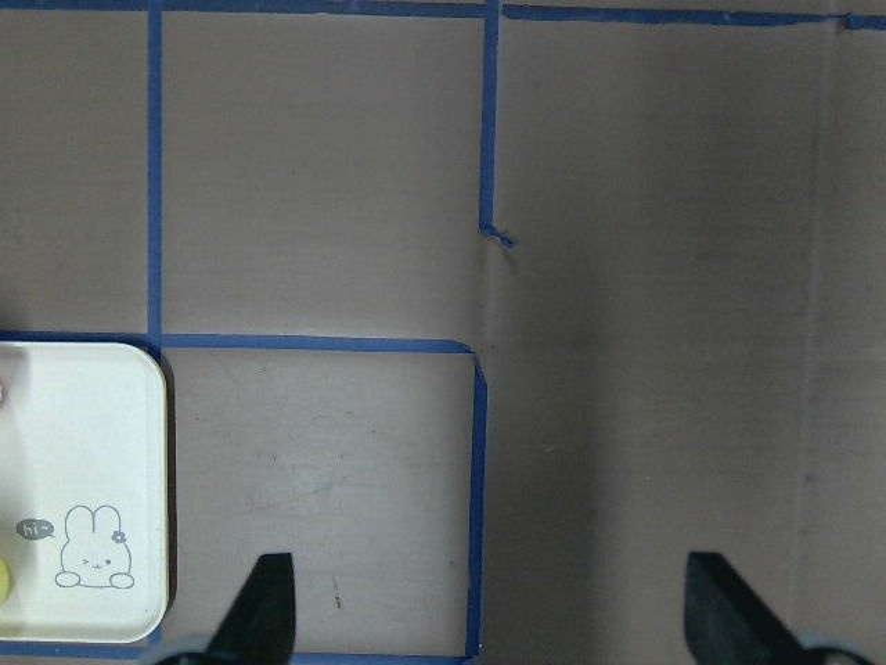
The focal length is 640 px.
The depth of the line-drawn bunny is 0.48 meters.
The lateral offset of the line-drawn bunny from the gripper fingertips is 0.28 meters left.
